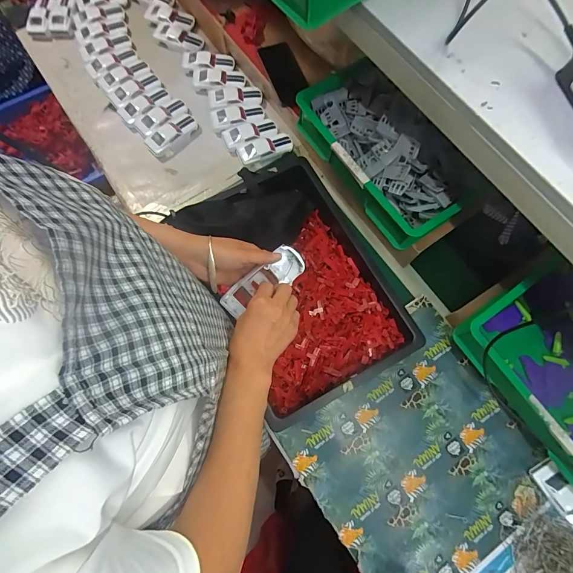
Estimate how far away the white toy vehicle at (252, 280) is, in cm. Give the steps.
Opposite edges: (228, 313), (299, 254)
Real span ~ 13.9 cm
Span in pixels = sqrt((299 - 228)**2 + (313 - 254)**2) = 92 px
Focal length ~ 340 px
Depth = focal length * real span / span in pixels = 340 * 13.9 / 92 = 51.4 cm
